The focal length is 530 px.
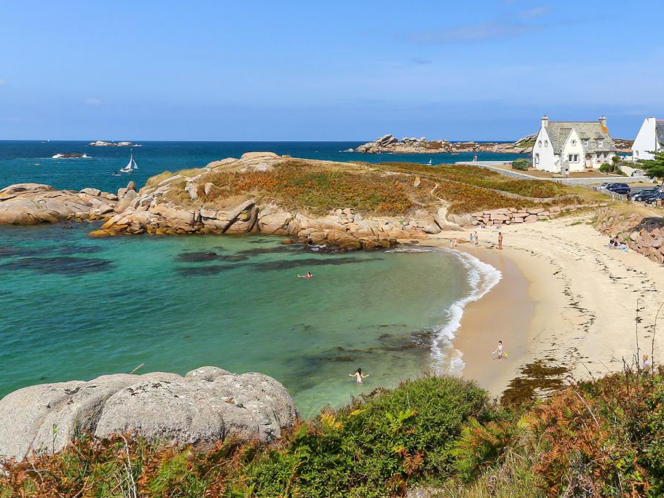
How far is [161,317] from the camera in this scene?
26908mm

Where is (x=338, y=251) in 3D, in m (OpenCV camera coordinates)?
(0.58, 0.19, 42.77)

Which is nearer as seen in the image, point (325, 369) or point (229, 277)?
point (325, 369)

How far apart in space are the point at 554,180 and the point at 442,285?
39476 mm

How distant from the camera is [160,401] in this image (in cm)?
1122

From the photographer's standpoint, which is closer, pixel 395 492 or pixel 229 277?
pixel 395 492

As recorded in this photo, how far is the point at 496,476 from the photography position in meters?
8.71

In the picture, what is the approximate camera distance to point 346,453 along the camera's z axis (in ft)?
32.0

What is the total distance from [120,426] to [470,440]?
6705mm

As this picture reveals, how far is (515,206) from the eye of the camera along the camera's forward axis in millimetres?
52809

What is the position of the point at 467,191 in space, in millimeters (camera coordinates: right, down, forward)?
(14556, -6164, 56498)

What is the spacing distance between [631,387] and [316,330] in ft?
56.5

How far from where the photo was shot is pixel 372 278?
1345 inches

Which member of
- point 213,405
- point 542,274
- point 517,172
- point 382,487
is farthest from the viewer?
point 517,172

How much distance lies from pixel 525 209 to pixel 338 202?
61.5 feet

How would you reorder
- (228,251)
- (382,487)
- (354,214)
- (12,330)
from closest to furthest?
(382,487) → (12,330) → (228,251) → (354,214)

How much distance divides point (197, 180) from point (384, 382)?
44271 millimetres

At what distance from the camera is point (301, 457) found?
9.33m

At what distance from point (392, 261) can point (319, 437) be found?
29726mm

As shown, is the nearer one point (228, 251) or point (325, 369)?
point (325, 369)

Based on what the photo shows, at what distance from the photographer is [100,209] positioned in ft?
197

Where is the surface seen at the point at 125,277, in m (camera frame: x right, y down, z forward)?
(-13.35, 1.85, 35.05)

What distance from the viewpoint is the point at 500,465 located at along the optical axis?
30.4ft
